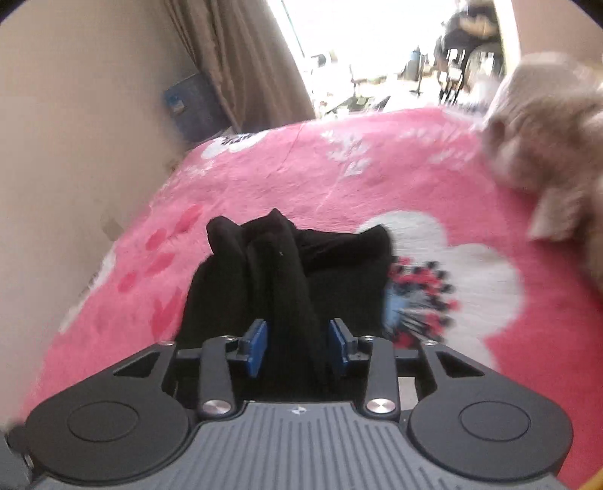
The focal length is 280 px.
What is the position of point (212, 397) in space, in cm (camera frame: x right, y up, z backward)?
(-2.1, -3.4, -6.0)

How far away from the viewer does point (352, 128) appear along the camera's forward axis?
1.631 ft

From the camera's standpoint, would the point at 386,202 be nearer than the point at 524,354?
No

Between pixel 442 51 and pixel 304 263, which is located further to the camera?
pixel 442 51

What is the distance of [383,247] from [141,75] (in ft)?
5.455

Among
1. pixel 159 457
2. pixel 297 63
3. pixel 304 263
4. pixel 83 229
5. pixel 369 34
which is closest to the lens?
pixel 159 457

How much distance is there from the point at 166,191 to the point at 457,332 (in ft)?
2.159

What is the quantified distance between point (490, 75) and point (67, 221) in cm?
236.1

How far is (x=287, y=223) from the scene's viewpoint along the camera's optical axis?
301mm

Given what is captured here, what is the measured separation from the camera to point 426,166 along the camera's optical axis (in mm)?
346

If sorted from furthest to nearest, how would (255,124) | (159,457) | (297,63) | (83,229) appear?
1. (255,124)
2. (297,63)
3. (83,229)
4. (159,457)

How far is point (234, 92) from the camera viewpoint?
1422 mm

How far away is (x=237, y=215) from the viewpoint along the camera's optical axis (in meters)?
0.420

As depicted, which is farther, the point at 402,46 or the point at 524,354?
the point at 402,46

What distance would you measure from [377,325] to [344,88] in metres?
2.350

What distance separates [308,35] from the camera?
1.729 metres

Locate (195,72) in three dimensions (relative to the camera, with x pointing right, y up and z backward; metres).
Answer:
(-0.622, 1.109, -1.330)

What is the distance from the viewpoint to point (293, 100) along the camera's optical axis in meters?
1.404

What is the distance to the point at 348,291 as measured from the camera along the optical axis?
0.768ft

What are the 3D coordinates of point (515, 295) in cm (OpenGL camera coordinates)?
(18.2, -3.1, -18.4)

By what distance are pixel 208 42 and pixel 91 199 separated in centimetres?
103.5

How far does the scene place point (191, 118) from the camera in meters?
1.394

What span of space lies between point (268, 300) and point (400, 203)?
193 millimetres
